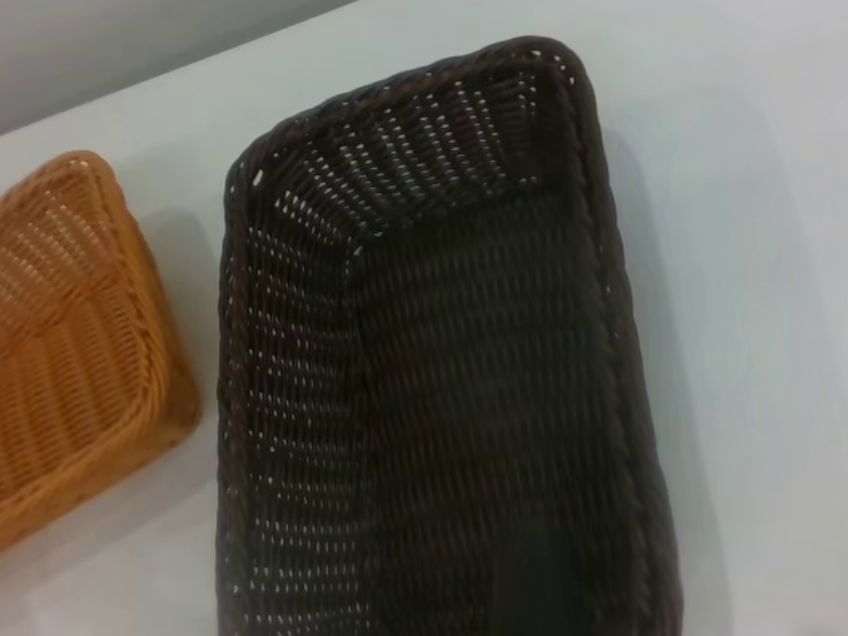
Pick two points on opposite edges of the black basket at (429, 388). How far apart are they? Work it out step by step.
Actual size ~ 20.0 cm
Edge pixels: (220, 360), (642, 360)
Size in the image = 642 - 220 = 422 px
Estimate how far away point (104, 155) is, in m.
0.691
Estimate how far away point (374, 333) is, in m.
0.527
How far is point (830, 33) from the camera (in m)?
0.489
